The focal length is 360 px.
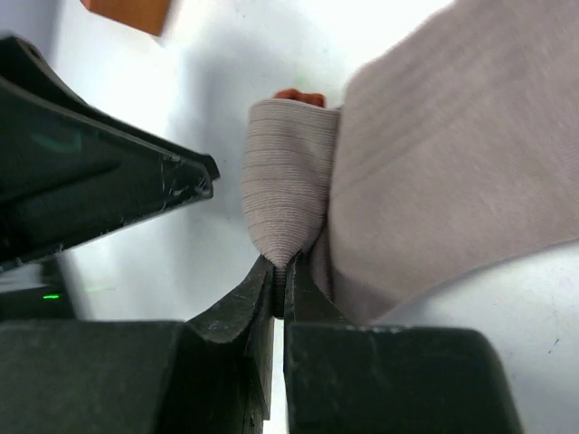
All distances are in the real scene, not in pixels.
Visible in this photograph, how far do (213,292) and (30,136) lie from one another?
13.2cm

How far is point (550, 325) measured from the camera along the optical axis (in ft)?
0.33

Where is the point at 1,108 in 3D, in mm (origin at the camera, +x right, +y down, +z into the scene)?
(-100, -36, 119)

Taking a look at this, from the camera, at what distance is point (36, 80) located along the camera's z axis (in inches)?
4.84

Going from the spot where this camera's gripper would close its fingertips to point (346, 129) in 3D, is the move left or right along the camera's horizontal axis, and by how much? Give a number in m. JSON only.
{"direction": "right", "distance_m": 0.023}

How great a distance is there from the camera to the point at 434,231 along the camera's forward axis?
111 millimetres

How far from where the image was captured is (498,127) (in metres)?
0.10

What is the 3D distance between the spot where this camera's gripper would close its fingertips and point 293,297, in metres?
0.06

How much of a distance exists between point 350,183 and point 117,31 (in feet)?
1.04

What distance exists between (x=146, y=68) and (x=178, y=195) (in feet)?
0.64

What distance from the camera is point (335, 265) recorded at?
0.440 feet

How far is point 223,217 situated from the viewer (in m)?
0.21

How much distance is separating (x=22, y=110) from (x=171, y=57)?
154 millimetres

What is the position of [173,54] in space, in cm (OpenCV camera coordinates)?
(-8.8, -11.5, 25.2)

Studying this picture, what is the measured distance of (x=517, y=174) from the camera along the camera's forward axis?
96mm

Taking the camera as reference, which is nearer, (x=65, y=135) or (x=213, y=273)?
(x=65, y=135)

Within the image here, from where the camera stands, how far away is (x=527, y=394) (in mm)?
106

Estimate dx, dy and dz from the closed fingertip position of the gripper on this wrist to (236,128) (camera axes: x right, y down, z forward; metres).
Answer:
(-0.029, -0.068, 0.053)

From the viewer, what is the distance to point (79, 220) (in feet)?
0.44

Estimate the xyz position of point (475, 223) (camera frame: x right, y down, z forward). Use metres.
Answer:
(0.052, 0.003, 0.104)

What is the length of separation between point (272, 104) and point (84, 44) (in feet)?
1.24

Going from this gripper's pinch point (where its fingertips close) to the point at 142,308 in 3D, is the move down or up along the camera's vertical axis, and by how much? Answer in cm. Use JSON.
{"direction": "down", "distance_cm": 6.1}

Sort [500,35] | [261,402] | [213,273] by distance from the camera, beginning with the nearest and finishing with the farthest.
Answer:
[261,402], [500,35], [213,273]

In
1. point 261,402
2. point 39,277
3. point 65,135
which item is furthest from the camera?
point 39,277

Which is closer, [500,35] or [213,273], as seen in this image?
[500,35]

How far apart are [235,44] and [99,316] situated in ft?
1.06

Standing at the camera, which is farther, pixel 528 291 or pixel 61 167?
pixel 61 167
